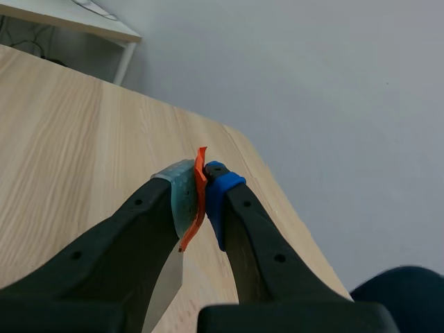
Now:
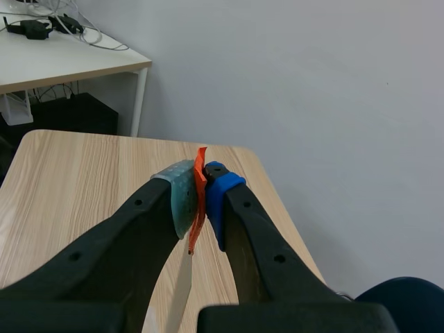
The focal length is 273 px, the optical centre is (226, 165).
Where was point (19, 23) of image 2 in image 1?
out of view
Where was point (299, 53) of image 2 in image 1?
[299, 48]
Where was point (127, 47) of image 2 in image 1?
[117, 19]
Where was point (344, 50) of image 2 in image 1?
[343, 50]
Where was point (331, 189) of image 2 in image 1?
[313, 192]
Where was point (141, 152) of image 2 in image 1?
[127, 101]
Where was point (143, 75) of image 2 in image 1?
[130, 50]
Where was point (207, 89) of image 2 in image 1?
[197, 75]
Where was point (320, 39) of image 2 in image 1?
[322, 37]
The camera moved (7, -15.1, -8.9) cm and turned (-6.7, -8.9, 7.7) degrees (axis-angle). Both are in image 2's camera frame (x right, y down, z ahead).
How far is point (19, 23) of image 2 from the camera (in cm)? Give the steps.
Match in image 1: out of view, so can't triangulate
Depth ≈ 97.1 cm
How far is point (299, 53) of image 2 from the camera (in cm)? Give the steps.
Match in image 1: (299, 48)
Lens distortion: small
With the camera's turn undone = (299, 48) rotated by (6.7, 8.9, -7.7) degrees = (332, -13)
Shift in y = -13 − 53 = -66 px
Pixels from centre = -13 − 165 = -178 px
Depth = (focal length × move down − pixels from centre × move ahead) ÷ shift = (273 × (-15.1) − (-178) × (-8.9)) ÷ (-66) = (-4122.3 − 1584.2) ÷ (-66) = -5706.5 ÷ (-66) = 86.5 cm
